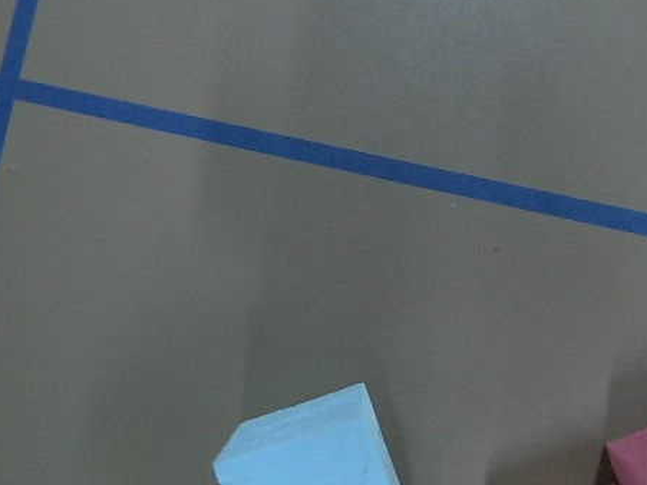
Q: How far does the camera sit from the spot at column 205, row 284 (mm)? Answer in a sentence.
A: The depth of the spot at column 205, row 284 is 306 mm.
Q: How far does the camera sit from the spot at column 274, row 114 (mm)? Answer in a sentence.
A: The depth of the spot at column 274, row 114 is 304 mm.
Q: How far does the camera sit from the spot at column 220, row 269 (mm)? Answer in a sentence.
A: The depth of the spot at column 220, row 269 is 306 mm.
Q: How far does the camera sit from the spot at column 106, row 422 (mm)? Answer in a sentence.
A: The depth of the spot at column 106, row 422 is 309 mm.
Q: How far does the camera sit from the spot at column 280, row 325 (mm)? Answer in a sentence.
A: The depth of the spot at column 280, row 325 is 304 mm.
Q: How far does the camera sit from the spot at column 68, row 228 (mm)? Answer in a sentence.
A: The depth of the spot at column 68, row 228 is 310 mm.
